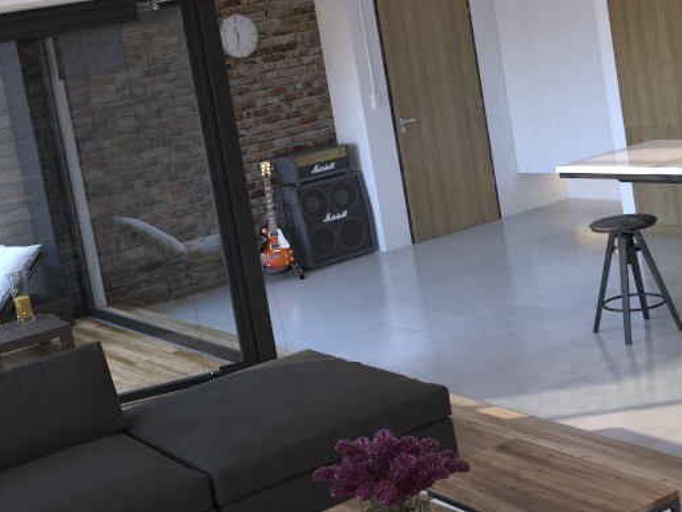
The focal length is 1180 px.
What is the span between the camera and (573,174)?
22.4ft

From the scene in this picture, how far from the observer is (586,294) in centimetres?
758

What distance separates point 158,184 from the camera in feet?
19.9

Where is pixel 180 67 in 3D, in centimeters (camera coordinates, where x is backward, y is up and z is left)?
(-601, 98, 83)

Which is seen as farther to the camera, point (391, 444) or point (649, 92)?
point (649, 92)

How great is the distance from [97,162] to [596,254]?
161 inches

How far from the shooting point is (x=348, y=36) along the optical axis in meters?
9.63

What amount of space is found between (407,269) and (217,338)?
3124 millimetres

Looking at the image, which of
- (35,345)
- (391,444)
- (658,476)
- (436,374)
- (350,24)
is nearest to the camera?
(391,444)

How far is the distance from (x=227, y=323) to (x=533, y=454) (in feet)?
9.46

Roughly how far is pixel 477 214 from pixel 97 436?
6.47 m

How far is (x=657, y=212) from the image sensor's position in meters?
8.75

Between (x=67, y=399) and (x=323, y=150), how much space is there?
560 centimetres

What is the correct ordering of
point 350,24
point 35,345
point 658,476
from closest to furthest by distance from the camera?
point 658,476, point 35,345, point 350,24

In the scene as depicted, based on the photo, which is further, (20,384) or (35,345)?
(35,345)

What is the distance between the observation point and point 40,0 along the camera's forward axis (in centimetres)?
498

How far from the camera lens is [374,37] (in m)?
9.73

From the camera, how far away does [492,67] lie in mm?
10447

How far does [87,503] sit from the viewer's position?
149 inches

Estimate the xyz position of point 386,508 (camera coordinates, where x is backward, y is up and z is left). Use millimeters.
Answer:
(-3141, -656, -115)

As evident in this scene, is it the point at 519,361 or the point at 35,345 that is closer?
the point at 35,345

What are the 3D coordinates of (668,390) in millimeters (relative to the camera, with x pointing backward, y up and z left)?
(-5659, -619, -1517)

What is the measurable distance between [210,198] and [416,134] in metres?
4.16
